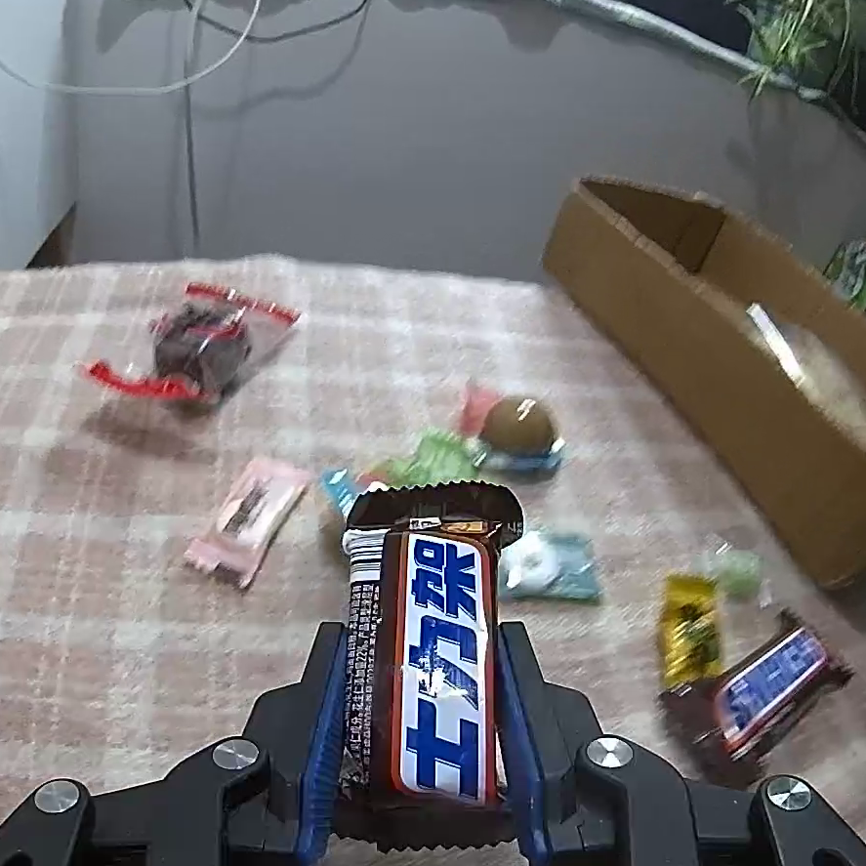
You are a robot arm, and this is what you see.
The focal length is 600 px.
**Would a person facing the camera see the brown round sweet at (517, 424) to the left of the small pink packet at (268, 490)?
(A) yes
(B) no**
(A)

**If the photo is rotated 180 degrees, on which side of the small pink packet at (268, 490) does the brown round sweet appear, left or right?
(A) right
(B) left**
(B)

